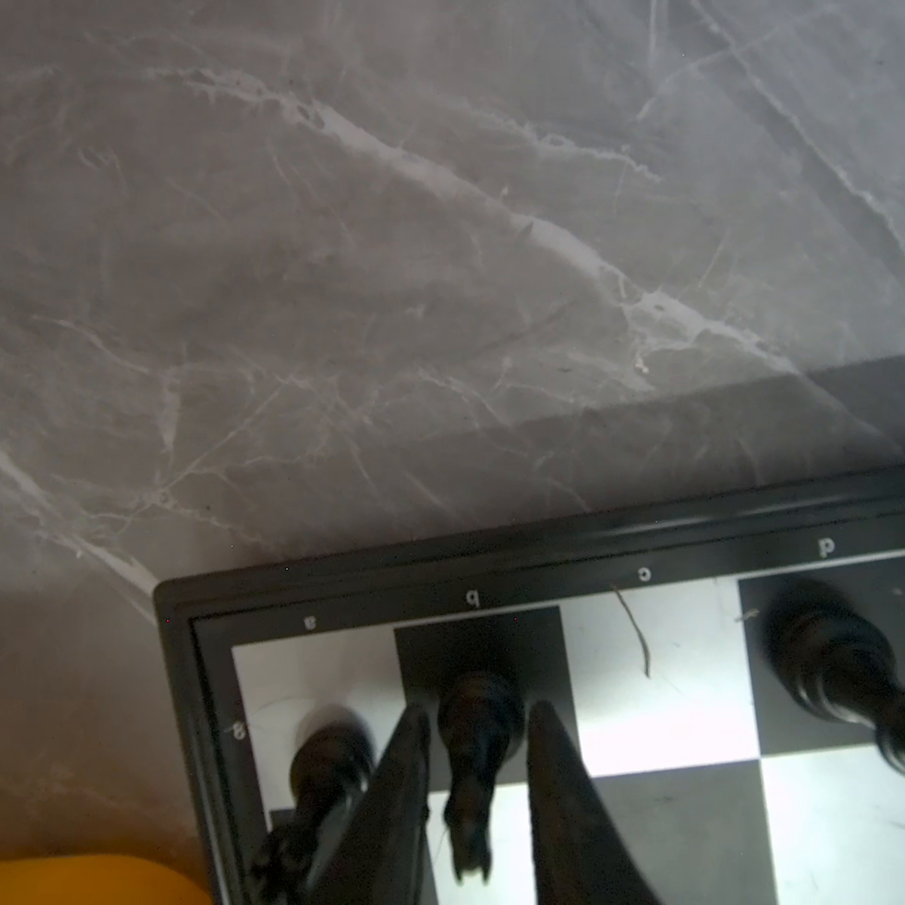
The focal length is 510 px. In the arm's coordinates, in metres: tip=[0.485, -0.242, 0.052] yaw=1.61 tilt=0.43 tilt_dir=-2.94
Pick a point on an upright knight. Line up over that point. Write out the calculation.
Upright knight: at (476, 744)
Going straight down, the gripper lands at: (477, 737)
Error right in the image: about 0.000 m
Error up in the image: about 0.001 m
Image right, in the arm's axes = (cos(yaw), sin(yaw)) = (cos(1.61), sin(1.61)) = (-0.039, 0.999)
Image up, in the arm's axes = (-sin(yaw), cos(yaw)) = (-0.999, -0.039)
Move = error right * image right + error up * image up = 0.000 * (-0.039, 0.999) + 0.001 * (-0.999, -0.039) = (-0.001, 0.000) m
New position = tip + move = (0.485, -0.242) + (-0.001, 0.000) = (0.484, -0.242) m
Distance to move = sqrt((-0.001)^2 + 0.000^2) = 0.001 m
Lined up before the move (within 0.02 m)? 0.001 < 0.02, so yes
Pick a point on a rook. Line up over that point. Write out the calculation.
Rook: at (329, 759)
Going straight down, the gripper lands at: (477, 737)
Error right in the image: about -0.031 m
Error up in the image: about -0.010 m
Image right, in the arm's axes = (cos(yaw), sin(yaw)) = (cos(1.61), sin(1.61)) = (-0.039, 0.999)
Image up, in the arm's axes = (-sin(yaw), cos(yaw)) = (-0.999, -0.039)
Move = error right * image right + error up * image up = -0.031 * (-0.039, 0.999) + (-0.010) * (-0.999, -0.039) = (0.011, -0.031) m
New position = tip + move = (0.485, -0.242) + (0.011, -0.031) = (0.496, -0.273) m
Distance to move = sqrt(0.011^2 + (-0.031)^2) = 0.033 m
Lined up before the move (within 0.02 m)? 0.033 >= 0.02, so no
